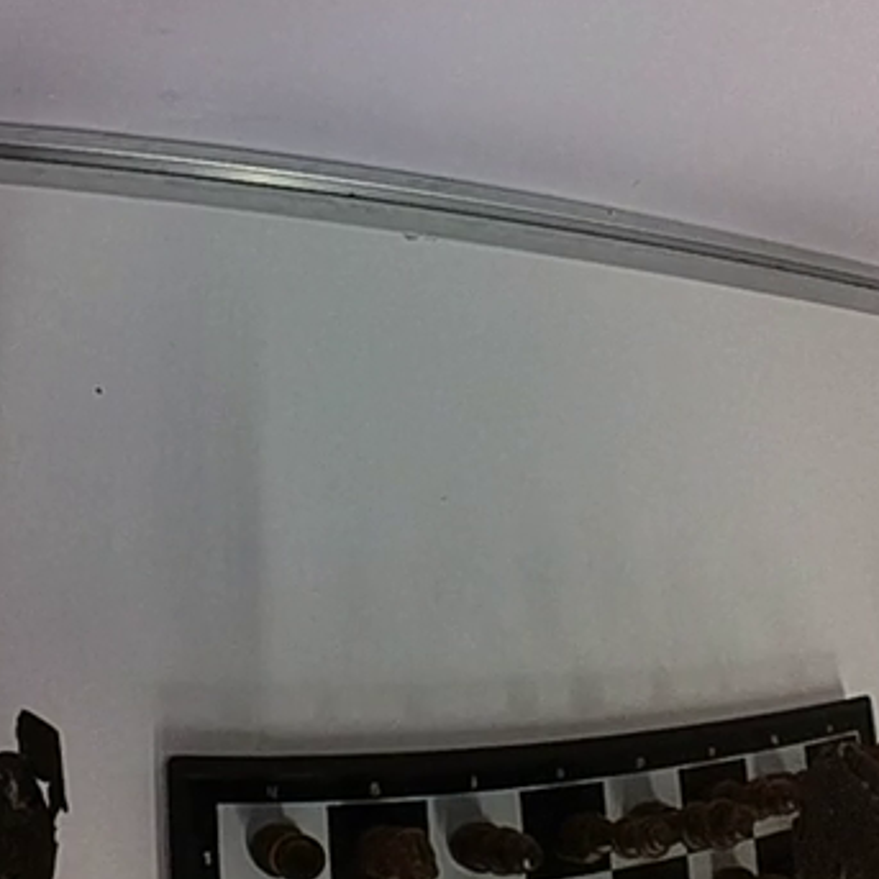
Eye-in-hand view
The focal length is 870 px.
From the end effector fingertips to the metal rail @ (403, 201) it is 319 millimeters.
